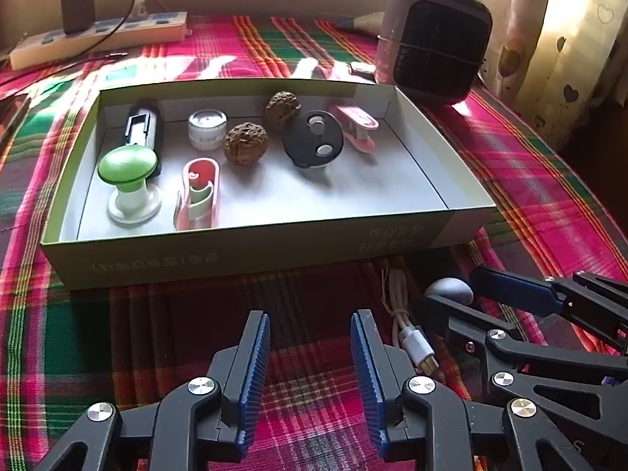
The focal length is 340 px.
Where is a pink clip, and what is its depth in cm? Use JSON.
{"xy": [357, 123], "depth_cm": 23.2}
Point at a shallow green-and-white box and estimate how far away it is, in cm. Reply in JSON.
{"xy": [409, 195], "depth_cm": 22.7}
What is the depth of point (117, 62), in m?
0.303
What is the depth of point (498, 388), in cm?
8.6
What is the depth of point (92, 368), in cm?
11.9
